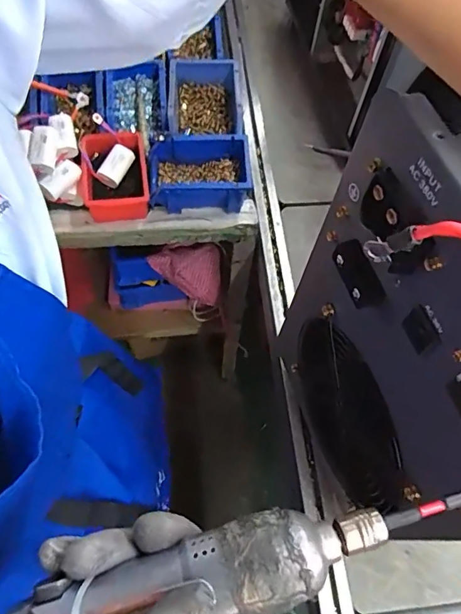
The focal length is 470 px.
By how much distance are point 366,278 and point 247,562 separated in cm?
21.1

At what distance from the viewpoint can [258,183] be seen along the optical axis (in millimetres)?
833

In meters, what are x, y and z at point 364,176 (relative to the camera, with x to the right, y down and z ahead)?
(0.093, -0.091, 0.327)

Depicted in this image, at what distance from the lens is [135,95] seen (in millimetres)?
829

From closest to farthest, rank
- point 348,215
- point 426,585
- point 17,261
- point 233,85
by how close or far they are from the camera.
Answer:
point 17,261 < point 348,215 < point 426,585 < point 233,85

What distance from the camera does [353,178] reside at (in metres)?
0.34

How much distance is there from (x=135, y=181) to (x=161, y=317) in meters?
0.40

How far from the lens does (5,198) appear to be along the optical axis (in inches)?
9.41

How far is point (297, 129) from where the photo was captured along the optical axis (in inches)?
35.85

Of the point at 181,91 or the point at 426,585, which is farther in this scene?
the point at 181,91

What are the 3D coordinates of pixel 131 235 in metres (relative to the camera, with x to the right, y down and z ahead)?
(-0.158, -0.114, 0.750)

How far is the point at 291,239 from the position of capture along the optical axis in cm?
78.2

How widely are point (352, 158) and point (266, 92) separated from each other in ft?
2.36

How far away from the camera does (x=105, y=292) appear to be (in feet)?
3.48

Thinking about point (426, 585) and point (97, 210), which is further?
point (97, 210)

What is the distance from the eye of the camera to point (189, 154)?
764mm

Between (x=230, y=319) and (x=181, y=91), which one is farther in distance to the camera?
(x=230, y=319)

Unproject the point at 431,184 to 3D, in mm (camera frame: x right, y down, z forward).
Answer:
(112, -69, 263)

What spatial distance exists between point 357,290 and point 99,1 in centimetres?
23.8

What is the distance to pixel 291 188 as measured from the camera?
865 millimetres

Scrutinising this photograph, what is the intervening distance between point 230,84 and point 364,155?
23.49 inches

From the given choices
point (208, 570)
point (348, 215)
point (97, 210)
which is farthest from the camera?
point (97, 210)

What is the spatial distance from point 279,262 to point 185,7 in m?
0.55
